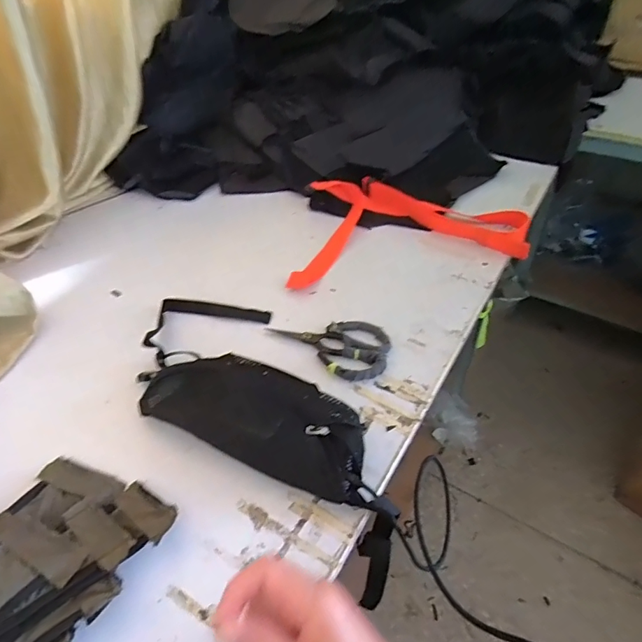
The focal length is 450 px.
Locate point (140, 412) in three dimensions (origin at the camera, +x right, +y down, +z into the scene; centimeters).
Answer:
(-22.4, 11.5, 56.5)

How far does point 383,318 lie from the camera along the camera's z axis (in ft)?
2.275

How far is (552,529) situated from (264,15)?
1.467 m

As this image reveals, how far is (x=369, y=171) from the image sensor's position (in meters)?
0.938

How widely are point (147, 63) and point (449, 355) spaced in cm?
86.8

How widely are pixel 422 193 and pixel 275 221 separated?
33.1 centimetres

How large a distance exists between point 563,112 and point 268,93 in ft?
2.218

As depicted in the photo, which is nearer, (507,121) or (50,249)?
(50,249)

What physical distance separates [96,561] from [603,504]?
1296 mm

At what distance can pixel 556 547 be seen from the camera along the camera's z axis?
45.20 inches

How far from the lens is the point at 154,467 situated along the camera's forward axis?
1.709ft

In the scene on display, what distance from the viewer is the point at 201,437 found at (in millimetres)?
533

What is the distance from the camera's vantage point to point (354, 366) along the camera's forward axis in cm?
63.1

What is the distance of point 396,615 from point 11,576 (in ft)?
2.933

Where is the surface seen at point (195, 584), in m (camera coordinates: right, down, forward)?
(-0.122, 0.257, 0.442)

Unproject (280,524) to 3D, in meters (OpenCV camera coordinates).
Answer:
(-0.043, 0.216, 0.482)

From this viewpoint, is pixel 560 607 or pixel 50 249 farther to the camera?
pixel 560 607

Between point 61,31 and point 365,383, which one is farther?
point 61,31

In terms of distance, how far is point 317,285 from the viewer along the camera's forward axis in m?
0.753

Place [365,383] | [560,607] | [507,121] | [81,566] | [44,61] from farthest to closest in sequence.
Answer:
[507,121]
[560,607]
[44,61]
[365,383]
[81,566]

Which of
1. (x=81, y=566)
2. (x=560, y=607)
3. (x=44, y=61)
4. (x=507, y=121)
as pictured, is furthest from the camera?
(x=507, y=121)

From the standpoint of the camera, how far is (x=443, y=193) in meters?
0.953

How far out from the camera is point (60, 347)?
2.127ft
